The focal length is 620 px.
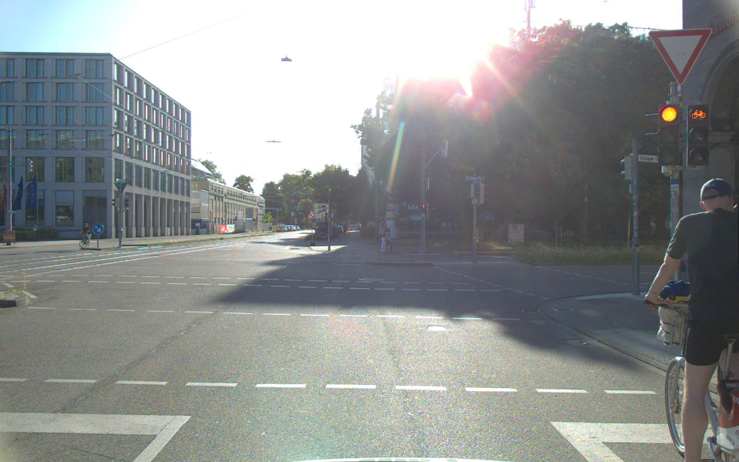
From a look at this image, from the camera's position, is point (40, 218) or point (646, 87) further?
point (40, 218)

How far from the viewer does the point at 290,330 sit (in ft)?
30.9

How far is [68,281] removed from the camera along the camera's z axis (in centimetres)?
1659

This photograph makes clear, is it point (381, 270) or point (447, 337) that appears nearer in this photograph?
point (447, 337)

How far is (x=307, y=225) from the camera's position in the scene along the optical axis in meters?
53.7

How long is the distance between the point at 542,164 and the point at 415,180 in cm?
960

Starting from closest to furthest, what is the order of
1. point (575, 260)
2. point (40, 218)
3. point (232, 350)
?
point (232, 350), point (575, 260), point (40, 218)

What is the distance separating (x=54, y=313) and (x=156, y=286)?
5128 millimetres

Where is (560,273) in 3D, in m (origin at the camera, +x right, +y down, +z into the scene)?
(6.20, 1.48, 20.83)

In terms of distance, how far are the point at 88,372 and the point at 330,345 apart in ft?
9.96

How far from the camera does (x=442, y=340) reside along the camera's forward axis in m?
9.02

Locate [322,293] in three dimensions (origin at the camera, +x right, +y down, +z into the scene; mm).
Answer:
(-1284, 1517, 14948)

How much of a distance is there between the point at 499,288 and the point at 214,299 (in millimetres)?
7579

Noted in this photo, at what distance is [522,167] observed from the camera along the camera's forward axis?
4307 cm

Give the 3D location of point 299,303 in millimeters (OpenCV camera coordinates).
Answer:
(-1580, 1509, 12887)

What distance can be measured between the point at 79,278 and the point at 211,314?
328 inches

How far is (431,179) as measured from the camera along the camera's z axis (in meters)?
44.6

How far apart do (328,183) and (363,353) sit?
68.3m

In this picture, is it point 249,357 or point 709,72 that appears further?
point 709,72

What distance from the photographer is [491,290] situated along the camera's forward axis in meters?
16.3

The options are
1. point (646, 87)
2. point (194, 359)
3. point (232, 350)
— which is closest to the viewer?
point (194, 359)

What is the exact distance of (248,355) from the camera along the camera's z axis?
758 cm

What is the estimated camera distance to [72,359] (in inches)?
284
